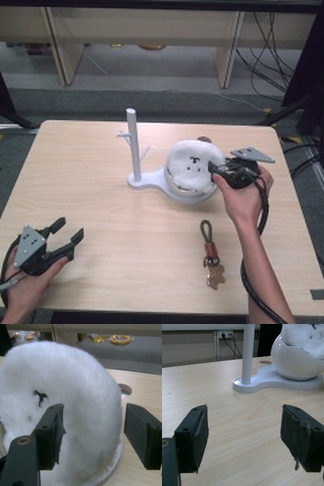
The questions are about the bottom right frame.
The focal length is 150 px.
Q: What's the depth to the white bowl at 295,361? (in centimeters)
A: Roughly 31.0 cm.
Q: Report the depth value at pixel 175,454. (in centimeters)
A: Roughly 5.9 cm.
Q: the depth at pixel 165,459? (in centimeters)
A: Roughly 5.5 cm.
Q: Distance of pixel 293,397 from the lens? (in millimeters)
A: Roughly 307 mm.
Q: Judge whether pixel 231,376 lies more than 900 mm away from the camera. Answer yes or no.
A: No.
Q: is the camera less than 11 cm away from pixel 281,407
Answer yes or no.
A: No.
